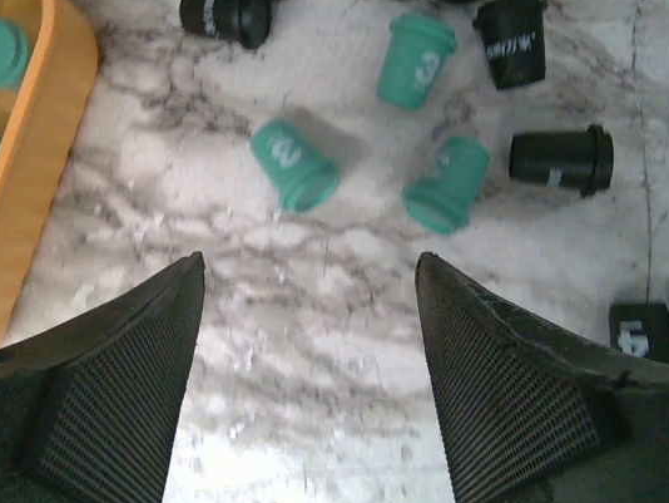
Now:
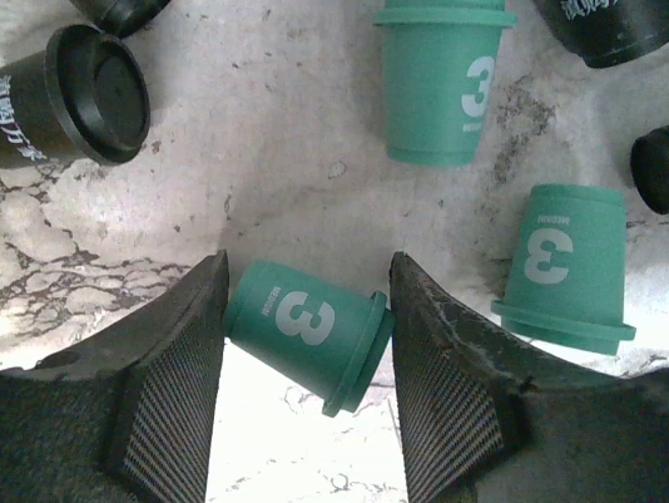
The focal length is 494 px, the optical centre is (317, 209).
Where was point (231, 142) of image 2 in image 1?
[300, 67]
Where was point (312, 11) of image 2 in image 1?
[366, 20]
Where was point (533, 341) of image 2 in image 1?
[422, 235]
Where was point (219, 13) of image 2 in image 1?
[320, 5]
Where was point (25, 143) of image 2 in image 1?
[210, 22]
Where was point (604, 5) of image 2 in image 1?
[502, 54]
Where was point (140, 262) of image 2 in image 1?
[228, 111]
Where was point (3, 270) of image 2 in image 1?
[159, 89]
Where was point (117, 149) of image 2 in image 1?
[250, 41]
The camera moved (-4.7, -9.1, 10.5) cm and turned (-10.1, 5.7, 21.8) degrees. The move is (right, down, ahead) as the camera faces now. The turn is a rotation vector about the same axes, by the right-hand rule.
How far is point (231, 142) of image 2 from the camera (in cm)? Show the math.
Same point in image 1: (300, 67)
Lens distortion: small
With the camera's turn undone = (300, 67) rotated by (10.1, -5.7, -21.8) degrees = (175, -6)
Parallax in y = -6 - 142 = -148 px
Pixels from centre = -6 - 209 = -215 px
Depth = (focal length * move down - pixels from centre * move ahead) / parallax = (494 * (-9.1) - (-215) * 10.5) / (-148) = (-4495.4 - (-2257.5)) / (-148) = -2237.9 / (-148) = 15.1 cm
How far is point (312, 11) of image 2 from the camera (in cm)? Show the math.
Same point in image 1: (366, 20)
Lens distortion: small
With the camera's turn undone = (366, 20) rotated by (10.1, -5.7, -21.8) degrees = (222, -83)
Parallax in y = -83 - 11 = -94 px
Pixels from centre = -83 - 209 = -292 px
Depth = (focal length * move down - pixels from centre * move ahead) / parallax = (494 * (-9.1) - (-292) * 10.5) / (-94) = (-4495.4 - (-3066)) / (-94) = -1429.4 / (-94) = 15.2 cm
